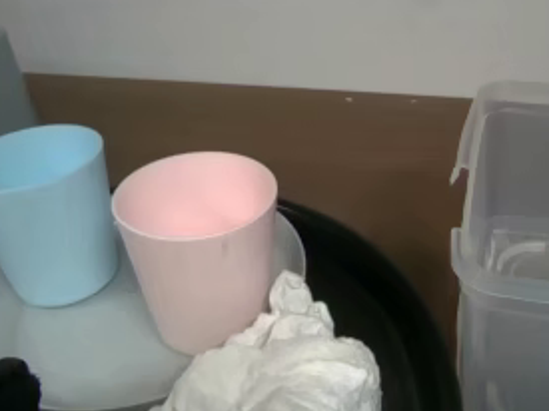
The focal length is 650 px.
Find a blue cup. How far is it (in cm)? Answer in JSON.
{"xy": [54, 198], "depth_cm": 32.3}
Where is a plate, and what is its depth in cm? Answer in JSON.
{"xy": [90, 346], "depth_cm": 34.1}
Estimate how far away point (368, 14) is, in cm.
60.7
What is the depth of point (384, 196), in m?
0.472
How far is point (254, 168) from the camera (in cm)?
32.0
